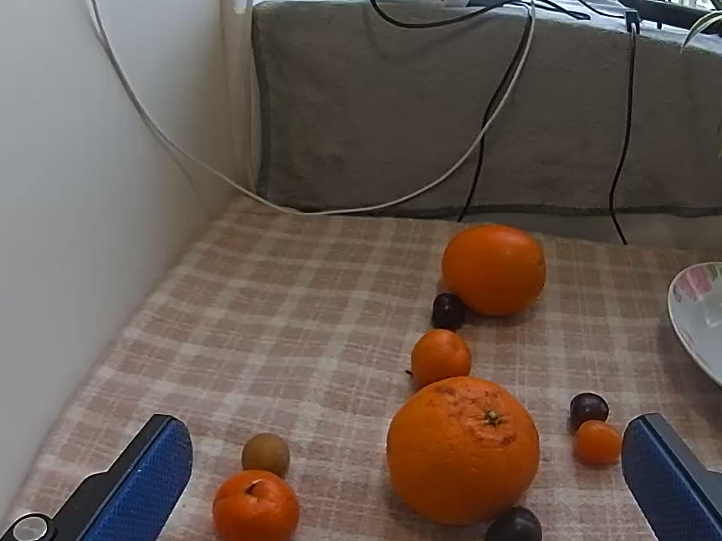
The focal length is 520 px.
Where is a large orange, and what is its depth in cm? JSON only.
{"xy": [461, 446], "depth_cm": 21.3}
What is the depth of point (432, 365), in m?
0.30
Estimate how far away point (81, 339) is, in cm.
29.3
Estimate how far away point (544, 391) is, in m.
0.31
